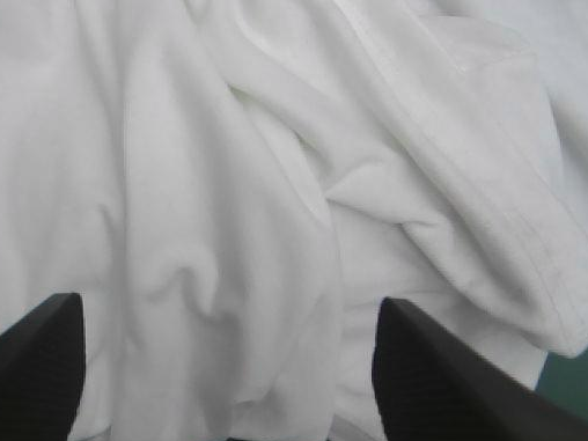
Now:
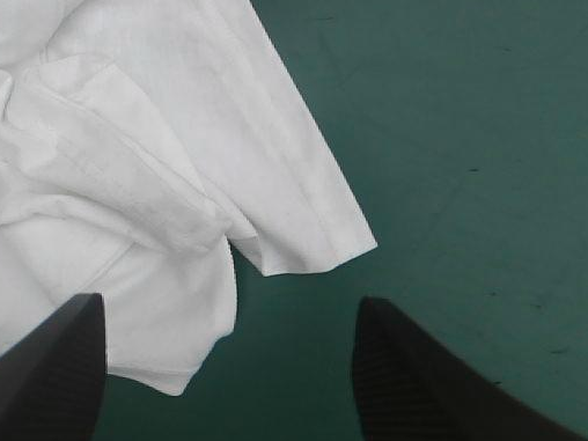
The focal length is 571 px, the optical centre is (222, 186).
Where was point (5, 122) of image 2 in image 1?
out of view
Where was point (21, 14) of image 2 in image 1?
out of view
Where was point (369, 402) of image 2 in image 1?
on the gripper
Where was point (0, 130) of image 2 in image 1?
out of view
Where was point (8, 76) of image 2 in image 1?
out of view
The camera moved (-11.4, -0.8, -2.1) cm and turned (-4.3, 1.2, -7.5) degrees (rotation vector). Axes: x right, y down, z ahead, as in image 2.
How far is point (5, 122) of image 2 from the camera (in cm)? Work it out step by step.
Same point in image 1: out of view, so can't triangulate
Depth ≈ 26.3 cm
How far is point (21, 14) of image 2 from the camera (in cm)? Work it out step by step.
Same point in image 1: out of view, so can't triangulate
Depth ≈ 25.0 cm
